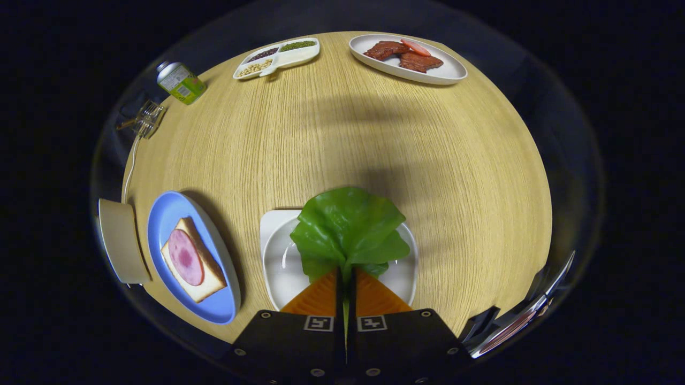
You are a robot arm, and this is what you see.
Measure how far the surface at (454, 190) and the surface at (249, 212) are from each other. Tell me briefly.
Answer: About 21.8 centimetres apart.
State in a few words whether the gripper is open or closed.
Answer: Closed on a green leaf
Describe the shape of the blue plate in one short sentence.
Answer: The blue plate is oval.
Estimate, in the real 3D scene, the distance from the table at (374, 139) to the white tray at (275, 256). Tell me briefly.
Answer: approx 16.6 centimetres
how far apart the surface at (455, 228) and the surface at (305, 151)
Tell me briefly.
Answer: ~18.0 centimetres
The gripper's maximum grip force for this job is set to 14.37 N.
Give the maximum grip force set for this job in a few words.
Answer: 14.37 N
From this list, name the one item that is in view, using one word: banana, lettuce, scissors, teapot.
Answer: Lettuce
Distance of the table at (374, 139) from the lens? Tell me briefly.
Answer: The depth is 16.9 centimetres.
